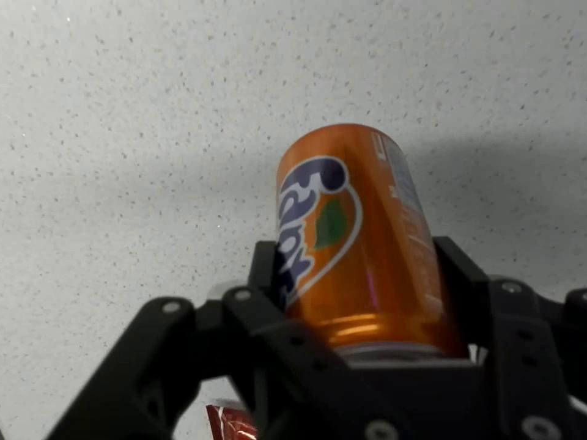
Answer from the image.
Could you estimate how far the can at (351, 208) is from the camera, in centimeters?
14.4 cm
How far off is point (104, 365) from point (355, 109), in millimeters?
233 mm
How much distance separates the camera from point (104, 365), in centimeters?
9.4 cm
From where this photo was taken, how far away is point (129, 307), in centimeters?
34.8 cm
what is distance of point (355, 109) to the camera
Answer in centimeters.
28.8 cm
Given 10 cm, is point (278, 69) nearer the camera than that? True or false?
false
